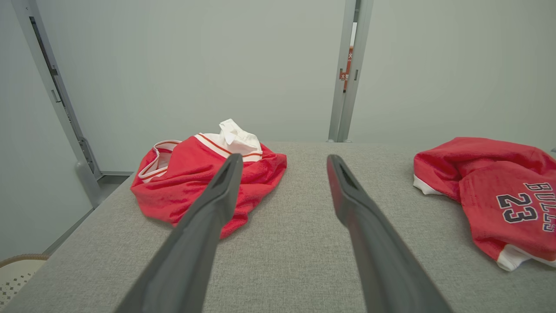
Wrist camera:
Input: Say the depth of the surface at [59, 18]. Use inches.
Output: 24.3 inches
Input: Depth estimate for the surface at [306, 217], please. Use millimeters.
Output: 279 millimeters
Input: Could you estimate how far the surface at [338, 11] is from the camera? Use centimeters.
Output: 62.2 centimeters
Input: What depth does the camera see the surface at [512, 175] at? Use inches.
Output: 9.9 inches
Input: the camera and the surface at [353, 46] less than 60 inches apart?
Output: yes
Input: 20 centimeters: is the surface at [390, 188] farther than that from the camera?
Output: yes
